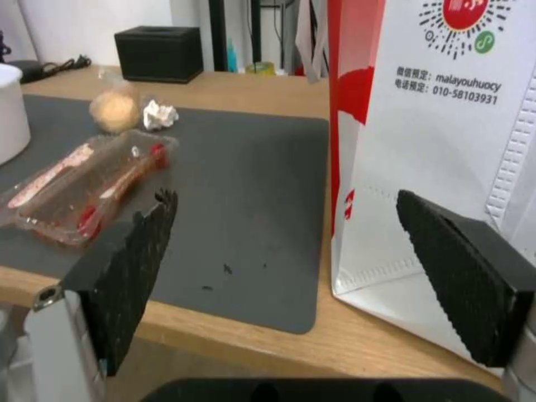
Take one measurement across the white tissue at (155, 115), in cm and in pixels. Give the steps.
Real size ~ 6.3 cm
Edge pixels: (143, 115), (177, 115)
Apparent size = 177 - 143 = 34 px
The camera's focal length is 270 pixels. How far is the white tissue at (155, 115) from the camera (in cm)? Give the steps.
Depth = focal length * real size / apparent size = 270 * 6.3 / 34 = 50.0 cm
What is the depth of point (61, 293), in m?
0.067
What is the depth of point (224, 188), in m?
0.400
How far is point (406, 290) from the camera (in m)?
0.228
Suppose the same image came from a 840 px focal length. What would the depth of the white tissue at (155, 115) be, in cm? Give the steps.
Depth = focal length * real size / apparent size = 840 * 6.3 / 34 = 155.6 cm
